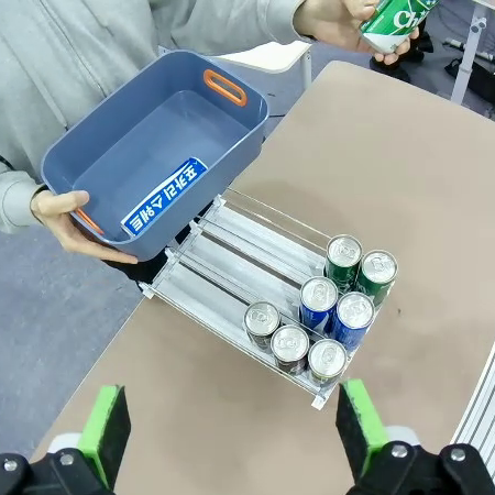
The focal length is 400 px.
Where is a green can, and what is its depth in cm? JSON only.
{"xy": [380, 266], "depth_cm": 53.1}
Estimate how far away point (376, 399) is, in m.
0.584
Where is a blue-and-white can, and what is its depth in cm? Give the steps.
Position in the image: (318, 292)
Edges: (301, 304), (335, 305)
Apparent size = √((335 - 301)² + (305 - 304)²) = 34 px
Real size ≈ 4.6 cm
Distance = focal length · real size / apparent size = 400 · 4.6 / 34 = 54.1 cm
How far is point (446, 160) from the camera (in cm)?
74.6
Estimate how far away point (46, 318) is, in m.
1.763
